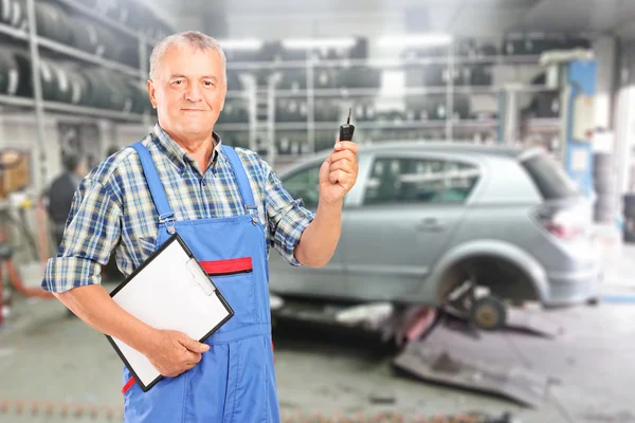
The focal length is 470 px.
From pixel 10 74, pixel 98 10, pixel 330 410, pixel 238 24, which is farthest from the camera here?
pixel 238 24

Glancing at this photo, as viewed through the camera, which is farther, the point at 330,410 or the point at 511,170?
the point at 511,170

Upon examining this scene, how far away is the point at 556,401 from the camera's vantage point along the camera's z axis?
7.71 ft

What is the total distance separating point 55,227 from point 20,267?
1630 millimetres

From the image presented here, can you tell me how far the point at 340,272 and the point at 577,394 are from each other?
1426 millimetres

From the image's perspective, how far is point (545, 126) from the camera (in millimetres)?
6797

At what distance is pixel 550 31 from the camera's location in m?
8.20

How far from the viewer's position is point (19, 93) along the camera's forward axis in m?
3.83

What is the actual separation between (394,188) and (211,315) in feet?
7.41

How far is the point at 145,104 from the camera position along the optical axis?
314 centimetres

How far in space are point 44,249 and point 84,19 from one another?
2.22 metres

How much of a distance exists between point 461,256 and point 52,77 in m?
3.67

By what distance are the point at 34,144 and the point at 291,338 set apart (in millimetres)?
3688

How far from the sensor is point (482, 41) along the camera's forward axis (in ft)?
25.9

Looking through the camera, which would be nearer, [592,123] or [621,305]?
[621,305]

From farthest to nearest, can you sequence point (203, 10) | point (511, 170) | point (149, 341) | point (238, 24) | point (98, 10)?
point (238, 24) → point (203, 10) → point (98, 10) → point (511, 170) → point (149, 341)

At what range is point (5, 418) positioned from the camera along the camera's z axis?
223 centimetres

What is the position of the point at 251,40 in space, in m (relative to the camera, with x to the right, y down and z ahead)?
(-1.09, -2.81, 7.71)

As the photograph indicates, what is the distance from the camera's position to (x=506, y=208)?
8.96 ft

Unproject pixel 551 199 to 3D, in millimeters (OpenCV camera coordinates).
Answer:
(1359, -71, 2715)

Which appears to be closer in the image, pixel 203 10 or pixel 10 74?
pixel 10 74

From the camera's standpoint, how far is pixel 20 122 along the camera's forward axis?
4.78 meters

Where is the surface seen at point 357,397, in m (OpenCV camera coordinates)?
(0.21, 0.97, 2.44)
